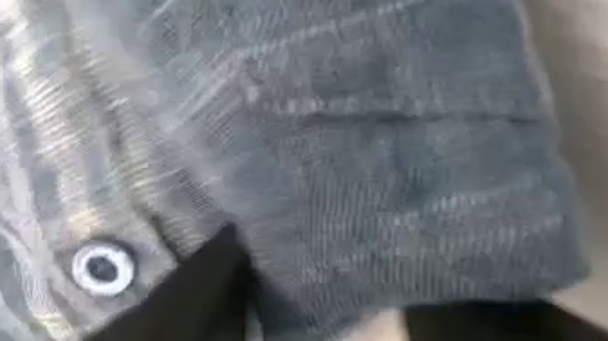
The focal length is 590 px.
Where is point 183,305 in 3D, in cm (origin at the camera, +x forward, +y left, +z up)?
(7.5, 1.6, -1.7)

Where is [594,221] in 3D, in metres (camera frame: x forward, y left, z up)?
(0.105, -0.050, -0.009)

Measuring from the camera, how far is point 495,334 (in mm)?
75

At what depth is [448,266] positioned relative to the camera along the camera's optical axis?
0.267 ft

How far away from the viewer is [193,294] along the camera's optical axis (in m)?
0.078

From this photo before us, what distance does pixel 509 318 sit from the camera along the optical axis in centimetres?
7.7

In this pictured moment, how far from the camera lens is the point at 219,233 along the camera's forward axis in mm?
96

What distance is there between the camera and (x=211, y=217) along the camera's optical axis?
0.100 metres

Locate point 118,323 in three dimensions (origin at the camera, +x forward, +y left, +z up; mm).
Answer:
(69, 22, -18)

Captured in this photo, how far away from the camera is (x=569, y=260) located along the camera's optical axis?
78mm

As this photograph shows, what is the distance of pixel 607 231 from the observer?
0.341 feet

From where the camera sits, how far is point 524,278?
0.257ft
